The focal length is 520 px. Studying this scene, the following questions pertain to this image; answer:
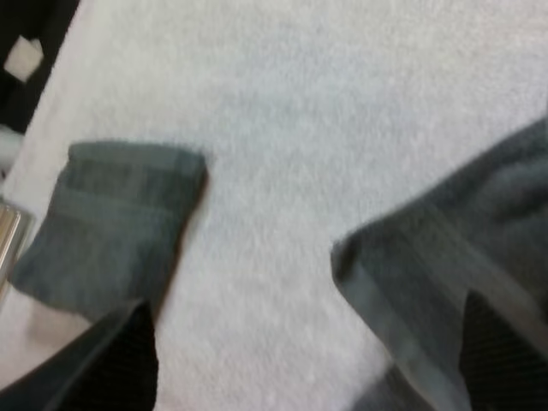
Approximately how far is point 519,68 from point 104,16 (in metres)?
0.38

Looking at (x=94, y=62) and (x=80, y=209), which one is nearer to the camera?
(x=80, y=209)

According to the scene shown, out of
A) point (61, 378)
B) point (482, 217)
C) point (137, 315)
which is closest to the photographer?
point (61, 378)

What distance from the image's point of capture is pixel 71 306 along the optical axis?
0.38 meters

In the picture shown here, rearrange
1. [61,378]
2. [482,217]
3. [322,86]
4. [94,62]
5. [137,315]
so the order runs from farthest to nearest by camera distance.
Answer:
[94,62] > [322,86] > [482,217] > [137,315] > [61,378]

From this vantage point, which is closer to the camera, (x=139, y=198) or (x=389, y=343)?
(x=389, y=343)

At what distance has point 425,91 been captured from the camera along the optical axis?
1.021 ft

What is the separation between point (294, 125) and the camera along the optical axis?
0.35 metres

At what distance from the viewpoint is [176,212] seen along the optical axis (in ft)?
1.19

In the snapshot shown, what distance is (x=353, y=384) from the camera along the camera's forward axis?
29.1 cm

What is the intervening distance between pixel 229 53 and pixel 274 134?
0.287ft

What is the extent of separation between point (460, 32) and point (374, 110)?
0.07 m

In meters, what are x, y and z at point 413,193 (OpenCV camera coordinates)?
(0.076, -0.012, 0.300)

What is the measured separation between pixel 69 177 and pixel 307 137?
0.669 feet

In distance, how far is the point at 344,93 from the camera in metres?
0.34

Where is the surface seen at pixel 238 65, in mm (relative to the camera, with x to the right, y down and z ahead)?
(-31, -112, 394)

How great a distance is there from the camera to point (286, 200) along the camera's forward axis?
1.123ft

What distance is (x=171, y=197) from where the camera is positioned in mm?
360

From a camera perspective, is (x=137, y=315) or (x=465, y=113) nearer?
(x=137, y=315)

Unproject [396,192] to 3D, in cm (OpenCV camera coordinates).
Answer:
(6.8, -1.2, 30.5)

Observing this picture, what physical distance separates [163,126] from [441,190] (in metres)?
0.23

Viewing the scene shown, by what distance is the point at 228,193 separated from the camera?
0.37m

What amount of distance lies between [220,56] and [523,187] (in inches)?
9.62
